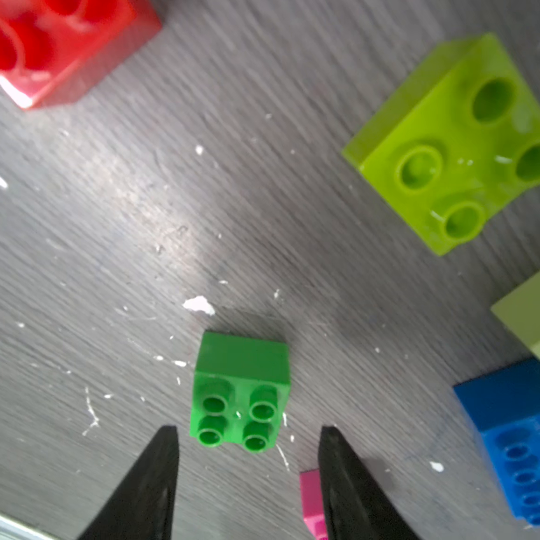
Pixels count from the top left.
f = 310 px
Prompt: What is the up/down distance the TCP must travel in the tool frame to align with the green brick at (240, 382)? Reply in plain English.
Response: Moving 10 millimetres up aligns it.

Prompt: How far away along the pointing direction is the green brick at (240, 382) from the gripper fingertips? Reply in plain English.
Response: About 12 millimetres, forward only.

